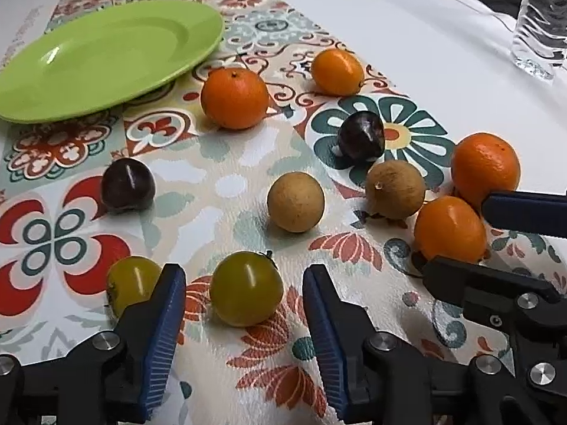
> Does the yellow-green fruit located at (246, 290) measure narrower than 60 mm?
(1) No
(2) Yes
2
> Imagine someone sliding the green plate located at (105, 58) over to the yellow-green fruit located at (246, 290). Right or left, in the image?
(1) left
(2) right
2
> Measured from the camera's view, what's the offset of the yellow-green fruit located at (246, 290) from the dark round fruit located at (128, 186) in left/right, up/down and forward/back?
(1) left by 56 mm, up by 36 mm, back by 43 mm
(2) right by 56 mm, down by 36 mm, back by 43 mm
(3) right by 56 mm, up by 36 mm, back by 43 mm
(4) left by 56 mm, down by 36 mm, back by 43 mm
2
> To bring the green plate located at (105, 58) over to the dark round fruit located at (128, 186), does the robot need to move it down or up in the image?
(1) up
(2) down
2
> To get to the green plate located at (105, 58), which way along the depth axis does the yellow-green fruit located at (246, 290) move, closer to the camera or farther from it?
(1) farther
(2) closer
1
